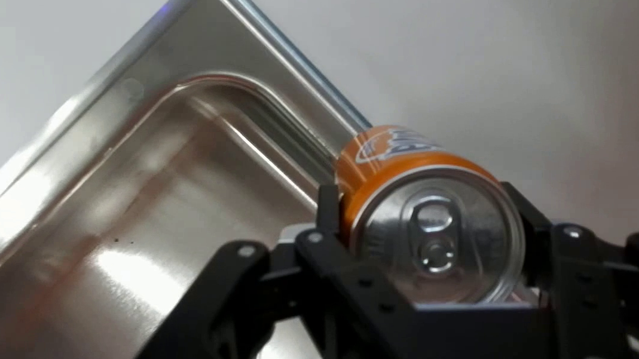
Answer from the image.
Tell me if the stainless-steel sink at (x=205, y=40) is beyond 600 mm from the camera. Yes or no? no
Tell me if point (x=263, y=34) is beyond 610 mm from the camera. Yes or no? no
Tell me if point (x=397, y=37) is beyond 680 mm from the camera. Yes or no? no
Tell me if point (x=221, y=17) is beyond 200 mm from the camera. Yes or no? yes
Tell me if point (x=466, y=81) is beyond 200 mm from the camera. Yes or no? yes
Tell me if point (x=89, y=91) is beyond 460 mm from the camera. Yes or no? no
